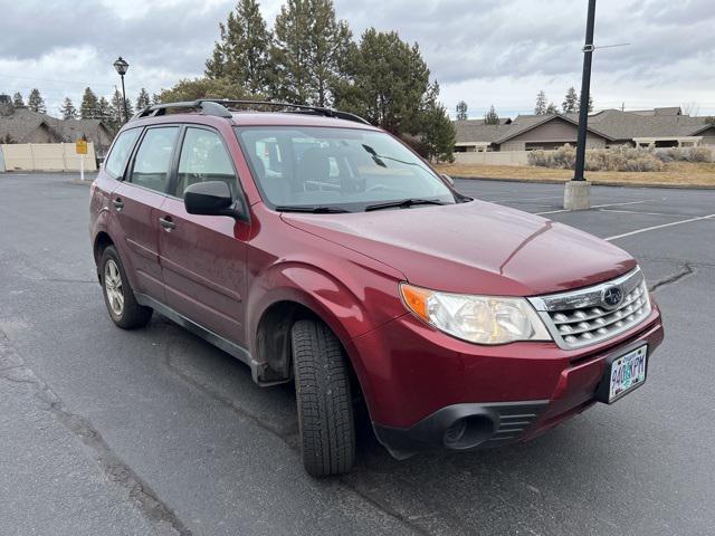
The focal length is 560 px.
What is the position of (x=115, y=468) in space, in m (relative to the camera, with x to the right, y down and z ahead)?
(-1.21, 1.00, 2.81)

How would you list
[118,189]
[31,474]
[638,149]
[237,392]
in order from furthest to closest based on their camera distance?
[638,149], [118,189], [237,392], [31,474]

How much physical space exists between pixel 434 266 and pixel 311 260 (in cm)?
60

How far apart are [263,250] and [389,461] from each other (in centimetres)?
126

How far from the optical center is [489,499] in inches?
101

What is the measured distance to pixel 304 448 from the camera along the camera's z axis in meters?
2.62

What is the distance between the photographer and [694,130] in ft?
168

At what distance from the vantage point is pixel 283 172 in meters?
3.31

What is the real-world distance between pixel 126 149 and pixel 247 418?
2725mm

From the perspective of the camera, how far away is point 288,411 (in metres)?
3.41

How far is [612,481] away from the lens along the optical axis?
2709mm

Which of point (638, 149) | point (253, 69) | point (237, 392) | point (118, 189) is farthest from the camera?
point (253, 69)

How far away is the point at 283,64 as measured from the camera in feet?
145

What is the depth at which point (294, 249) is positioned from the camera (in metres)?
2.71

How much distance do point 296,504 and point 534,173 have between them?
28.0 m

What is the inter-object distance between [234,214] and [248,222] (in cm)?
11

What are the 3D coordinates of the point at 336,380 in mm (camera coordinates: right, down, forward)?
(-93, 503, 2523)

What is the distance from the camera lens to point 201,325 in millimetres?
3592

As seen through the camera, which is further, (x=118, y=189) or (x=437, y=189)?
(x=118, y=189)

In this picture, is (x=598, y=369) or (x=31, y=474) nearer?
(x=598, y=369)

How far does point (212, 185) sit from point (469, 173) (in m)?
28.0

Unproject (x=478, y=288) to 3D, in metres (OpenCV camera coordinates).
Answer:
(0.48, 0.08, 2.22)

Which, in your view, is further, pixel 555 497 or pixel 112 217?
pixel 112 217
